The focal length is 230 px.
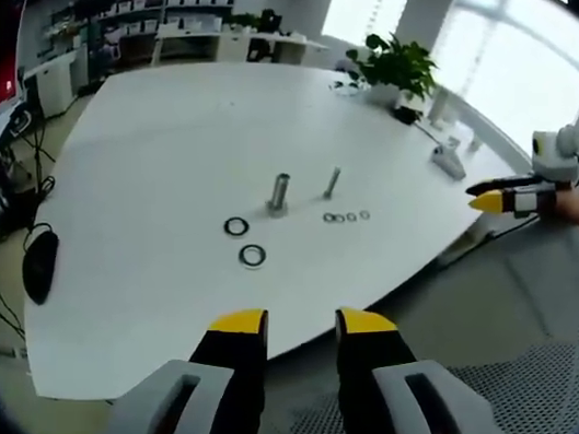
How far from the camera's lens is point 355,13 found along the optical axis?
8.033 ft

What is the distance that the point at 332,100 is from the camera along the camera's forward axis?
79.4cm

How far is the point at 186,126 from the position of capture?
46.5cm

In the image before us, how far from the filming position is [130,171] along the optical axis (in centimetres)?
34.0

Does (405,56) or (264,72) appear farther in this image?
(264,72)

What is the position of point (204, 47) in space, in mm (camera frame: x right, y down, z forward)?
(-1710, -3267, 3408)

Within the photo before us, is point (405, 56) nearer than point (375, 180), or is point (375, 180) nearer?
point (375, 180)

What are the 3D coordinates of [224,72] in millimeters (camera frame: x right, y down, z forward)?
(-274, -594, 802)

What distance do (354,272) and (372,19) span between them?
3.732 m

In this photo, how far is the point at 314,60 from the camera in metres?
2.941

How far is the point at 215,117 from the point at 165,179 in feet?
0.818

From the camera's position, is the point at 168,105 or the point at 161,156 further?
the point at 168,105

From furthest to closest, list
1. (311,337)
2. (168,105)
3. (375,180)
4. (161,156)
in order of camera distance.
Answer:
(168,105) → (375,180) → (161,156) → (311,337)

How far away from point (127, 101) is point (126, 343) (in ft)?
2.217

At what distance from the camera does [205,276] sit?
0.853 ft

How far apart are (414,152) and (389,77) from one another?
410 millimetres

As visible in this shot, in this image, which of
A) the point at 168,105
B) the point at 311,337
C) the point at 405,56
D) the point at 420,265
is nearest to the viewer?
the point at 311,337

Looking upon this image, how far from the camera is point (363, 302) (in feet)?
0.913

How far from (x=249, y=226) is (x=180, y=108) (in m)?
0.429

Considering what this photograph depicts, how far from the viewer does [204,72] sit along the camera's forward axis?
77.2 cm

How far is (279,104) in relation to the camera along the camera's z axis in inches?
25.33

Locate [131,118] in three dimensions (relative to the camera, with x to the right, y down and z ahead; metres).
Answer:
(-0.405, -0.244, 0.452)

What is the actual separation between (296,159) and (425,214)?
29.8 cm
